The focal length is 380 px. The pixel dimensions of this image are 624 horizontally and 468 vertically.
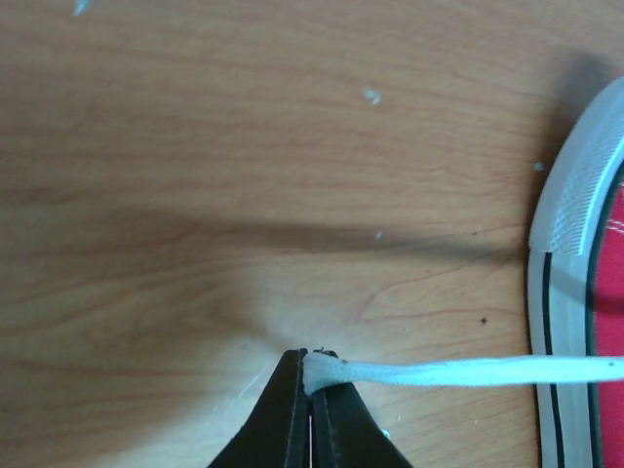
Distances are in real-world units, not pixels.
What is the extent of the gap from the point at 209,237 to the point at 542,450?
18.7 cm

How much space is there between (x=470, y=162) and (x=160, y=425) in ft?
0.483

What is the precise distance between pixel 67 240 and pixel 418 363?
0.127m

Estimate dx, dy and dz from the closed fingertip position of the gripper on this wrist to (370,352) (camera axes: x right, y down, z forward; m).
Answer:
(0.022, 0.008, 0.044)

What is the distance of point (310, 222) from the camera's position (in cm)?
12.7

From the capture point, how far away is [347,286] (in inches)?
5.28

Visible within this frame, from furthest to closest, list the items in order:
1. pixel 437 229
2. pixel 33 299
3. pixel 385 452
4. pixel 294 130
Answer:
pixel 437 229, pixel 294 130, pixel 33 299, pixel 385 452

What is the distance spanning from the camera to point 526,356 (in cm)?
17.1

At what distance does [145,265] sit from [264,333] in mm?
42

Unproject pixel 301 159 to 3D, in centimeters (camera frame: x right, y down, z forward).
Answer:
(-0.2, -2.5, 12.5)

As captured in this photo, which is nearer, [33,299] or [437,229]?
[33,299]

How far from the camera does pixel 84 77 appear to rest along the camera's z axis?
99 mm

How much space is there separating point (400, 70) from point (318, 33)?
0.035 meters

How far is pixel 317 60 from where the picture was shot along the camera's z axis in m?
0.127

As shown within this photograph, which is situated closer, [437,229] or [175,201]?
[175,201]

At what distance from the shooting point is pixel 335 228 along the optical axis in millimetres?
132

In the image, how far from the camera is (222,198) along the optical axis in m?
0.115

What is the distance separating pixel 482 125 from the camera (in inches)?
6.30

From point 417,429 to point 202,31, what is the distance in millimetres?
160

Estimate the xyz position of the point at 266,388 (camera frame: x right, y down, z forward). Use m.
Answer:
(-0.008, 0.029, 0.072)

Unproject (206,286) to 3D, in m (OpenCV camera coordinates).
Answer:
(-0.030, 0.015, 0.114)

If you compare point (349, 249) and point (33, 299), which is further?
point (349, 249)

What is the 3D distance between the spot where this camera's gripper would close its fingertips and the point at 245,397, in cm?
3.6

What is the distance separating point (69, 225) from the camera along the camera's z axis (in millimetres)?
98

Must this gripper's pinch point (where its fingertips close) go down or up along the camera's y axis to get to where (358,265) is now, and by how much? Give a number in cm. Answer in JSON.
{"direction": "up", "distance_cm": 2.4}

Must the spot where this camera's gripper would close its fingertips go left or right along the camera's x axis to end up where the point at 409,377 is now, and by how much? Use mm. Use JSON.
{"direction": "right", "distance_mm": 36}

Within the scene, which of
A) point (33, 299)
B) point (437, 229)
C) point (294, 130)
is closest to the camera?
point (33, 299)
